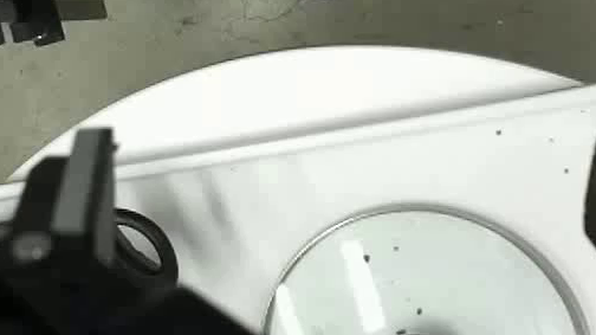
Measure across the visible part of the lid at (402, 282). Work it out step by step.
Physical span ~ 21.0 cm
Edges: (282, 278), (557, 288)
Span in the image = sqrt((557 - 282)**2 + (288 - 278)**2) = 275 px
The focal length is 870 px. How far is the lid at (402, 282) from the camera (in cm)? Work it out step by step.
Distance = focal length * physical span / span in the image = 870 * 21.0 / 275 = 66.4 cm
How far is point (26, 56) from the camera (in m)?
1.533
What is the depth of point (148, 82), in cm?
148.3
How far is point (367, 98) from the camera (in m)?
0.680
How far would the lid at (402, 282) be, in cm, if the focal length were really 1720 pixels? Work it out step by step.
Distance = focal length * physical span / span in the image = 1720 * 21.0 / 275 = 131.3 cm
